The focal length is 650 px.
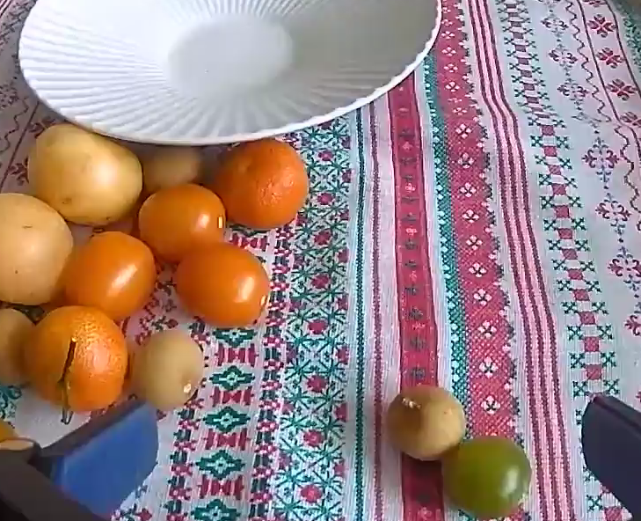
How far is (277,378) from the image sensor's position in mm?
240

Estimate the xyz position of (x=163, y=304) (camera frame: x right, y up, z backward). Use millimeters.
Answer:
(-63, -17, -257)

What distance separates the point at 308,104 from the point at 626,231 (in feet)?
0.499

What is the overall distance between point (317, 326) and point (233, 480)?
67 millimetres

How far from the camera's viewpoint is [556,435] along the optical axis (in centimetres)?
22.3

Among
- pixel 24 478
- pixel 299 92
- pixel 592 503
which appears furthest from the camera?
pixel 299 92

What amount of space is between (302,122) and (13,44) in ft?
0.707

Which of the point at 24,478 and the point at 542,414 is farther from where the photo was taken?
the point at 542,414

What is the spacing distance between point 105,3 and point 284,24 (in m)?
0.104

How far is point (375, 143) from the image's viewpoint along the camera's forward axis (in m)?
0.302

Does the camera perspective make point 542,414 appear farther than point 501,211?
No

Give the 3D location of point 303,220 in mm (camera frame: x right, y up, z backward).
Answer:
(-7, 17, -283)

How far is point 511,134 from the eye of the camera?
0.969 ft

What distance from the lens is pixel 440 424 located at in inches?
8.09

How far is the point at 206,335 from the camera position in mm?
248

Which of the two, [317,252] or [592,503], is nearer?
[592,503]

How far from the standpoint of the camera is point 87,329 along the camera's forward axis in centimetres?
21.5

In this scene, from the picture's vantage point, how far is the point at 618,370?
0.233 meters

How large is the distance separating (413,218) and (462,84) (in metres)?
0.096

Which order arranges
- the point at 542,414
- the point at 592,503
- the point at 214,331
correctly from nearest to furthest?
the point at 592,503, the point at 542,414, the point at 214,331

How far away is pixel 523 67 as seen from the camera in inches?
13.34

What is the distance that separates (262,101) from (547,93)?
15.2 centimetres

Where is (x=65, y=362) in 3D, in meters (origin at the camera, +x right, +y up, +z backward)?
(-0.086, -0.034, -0.207)
